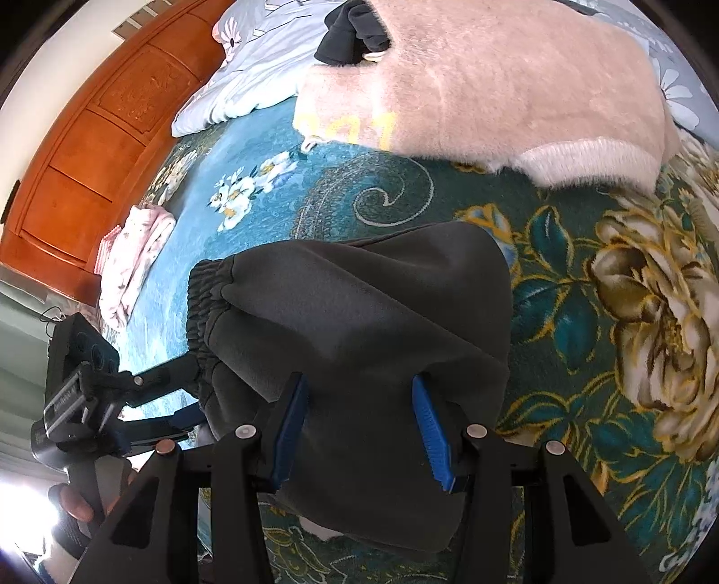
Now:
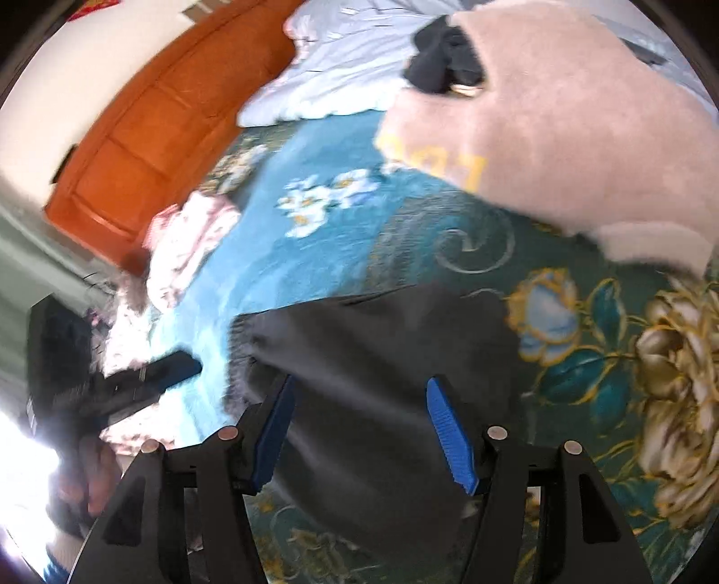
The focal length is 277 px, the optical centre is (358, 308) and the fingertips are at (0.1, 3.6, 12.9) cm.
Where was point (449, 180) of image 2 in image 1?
[364, 144]
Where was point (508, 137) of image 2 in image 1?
[417, 90]
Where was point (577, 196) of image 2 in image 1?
[495, 130]
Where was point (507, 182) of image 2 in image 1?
[420, 132]
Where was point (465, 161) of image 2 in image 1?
[377, 121]
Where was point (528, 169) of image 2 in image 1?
[441, 115]
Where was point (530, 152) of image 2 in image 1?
[441, 98]
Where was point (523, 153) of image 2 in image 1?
[434, 101]
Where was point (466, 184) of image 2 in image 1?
[380, 144]
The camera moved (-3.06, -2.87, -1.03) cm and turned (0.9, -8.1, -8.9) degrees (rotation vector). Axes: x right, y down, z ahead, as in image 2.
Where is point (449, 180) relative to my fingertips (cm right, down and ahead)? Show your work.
Match in image 1: (364, 144)
Lens distortion: too large to triangulate
Depth by eye: about 28.2 cm
Right of the camera: about 10.5 cm
Down from the camera: about -14.8 cm
Offset = (right, down, depth) - fingertips = (10.5, -14.8, 28.2) - (0.1, 3.6, 12.9) = (10.4, -18.4, 15.3) cm
Would closing now pinch that exact spot? no
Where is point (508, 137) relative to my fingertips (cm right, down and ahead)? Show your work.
Match in image 1: (417, 90)
Lens distortion: too large to triangulate
Depth by eye: about 20.2 cm
Right of the camera: about 14.6 cm
Down from the camera: about -16.7 cm
Offset = (right, down, depth) - fingertips = (14.6, -16.7, 20.2) - (0.1, 3.6, 12.9) = (14.5, -20.3, 7.3) cm
Would closing now pinch that exact spot? no
